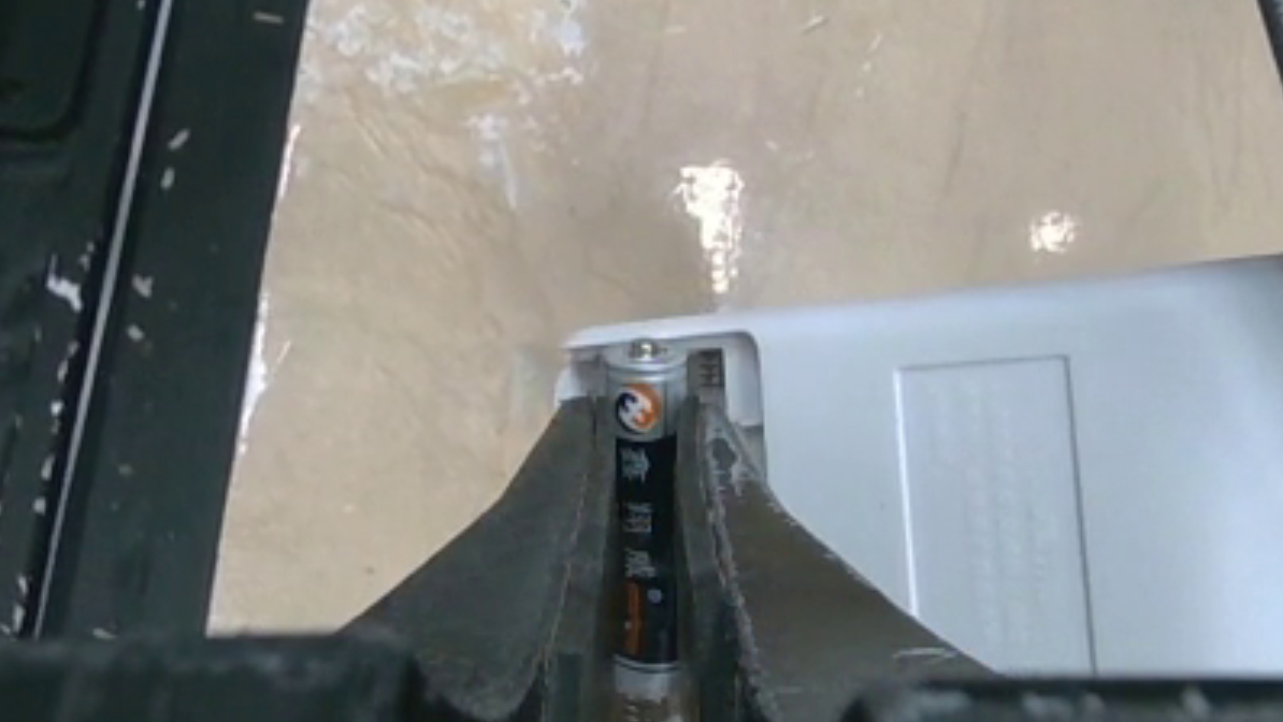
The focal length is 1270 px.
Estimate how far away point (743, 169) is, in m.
0.352
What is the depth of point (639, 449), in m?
0.130
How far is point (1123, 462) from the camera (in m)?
0.119
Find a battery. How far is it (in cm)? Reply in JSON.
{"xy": [646, 369], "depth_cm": 13.7}
